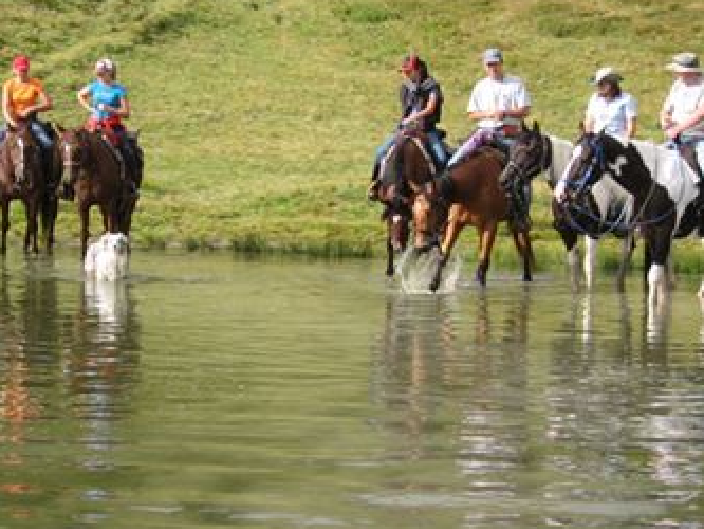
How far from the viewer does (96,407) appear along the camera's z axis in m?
13.5

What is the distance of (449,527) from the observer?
9.43m

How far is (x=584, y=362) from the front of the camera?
16.9m

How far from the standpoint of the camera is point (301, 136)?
2224 inches

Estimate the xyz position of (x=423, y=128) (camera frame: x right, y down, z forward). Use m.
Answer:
(0.87, -1.64, 27.38)

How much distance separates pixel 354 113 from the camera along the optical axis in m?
61.1

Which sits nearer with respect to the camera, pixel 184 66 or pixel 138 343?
pixel 138 343

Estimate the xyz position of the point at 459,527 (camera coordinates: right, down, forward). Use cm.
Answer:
(45, 109, 943)

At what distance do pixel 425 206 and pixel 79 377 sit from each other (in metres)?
11.4

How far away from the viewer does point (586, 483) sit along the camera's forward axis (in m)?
10.7

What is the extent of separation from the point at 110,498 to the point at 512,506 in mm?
1781

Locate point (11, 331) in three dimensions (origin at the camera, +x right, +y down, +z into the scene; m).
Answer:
(-2.87, 0.56, 18.99)

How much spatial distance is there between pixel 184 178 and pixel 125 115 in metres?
19.1

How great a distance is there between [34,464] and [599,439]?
3173 millimetres

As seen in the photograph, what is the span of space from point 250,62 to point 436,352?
171 ft

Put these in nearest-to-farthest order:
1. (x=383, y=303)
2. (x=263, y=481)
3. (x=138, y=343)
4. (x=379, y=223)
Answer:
(x=263, y=481), (x=138, y=343), (x=383, y=303), (x=379, y=223)

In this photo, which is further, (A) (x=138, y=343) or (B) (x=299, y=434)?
(A) (x=138, y=343)

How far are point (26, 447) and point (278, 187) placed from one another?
3463 centimetres

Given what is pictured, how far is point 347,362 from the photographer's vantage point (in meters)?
16.7

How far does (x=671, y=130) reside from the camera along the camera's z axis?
24415 mm

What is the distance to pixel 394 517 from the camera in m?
9.68

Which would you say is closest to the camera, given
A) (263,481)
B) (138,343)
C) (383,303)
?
(263,481)

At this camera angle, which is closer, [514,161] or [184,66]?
[514,161]
